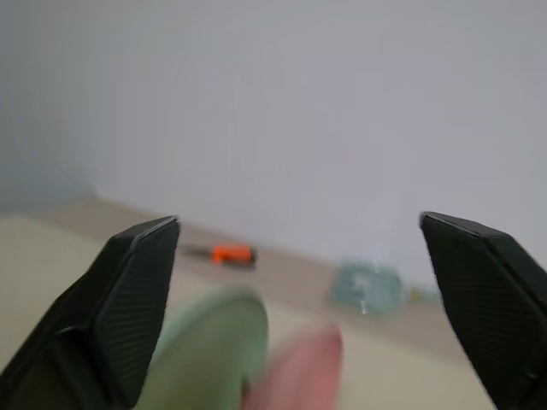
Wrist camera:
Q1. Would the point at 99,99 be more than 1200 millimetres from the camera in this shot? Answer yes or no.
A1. no

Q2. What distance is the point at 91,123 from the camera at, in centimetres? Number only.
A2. 87.0

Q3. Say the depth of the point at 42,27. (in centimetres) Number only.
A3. 84.4

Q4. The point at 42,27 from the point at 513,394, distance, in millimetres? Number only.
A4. 1109

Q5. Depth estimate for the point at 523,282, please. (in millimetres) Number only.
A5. 62

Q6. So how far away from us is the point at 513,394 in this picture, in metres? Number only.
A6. 0.065

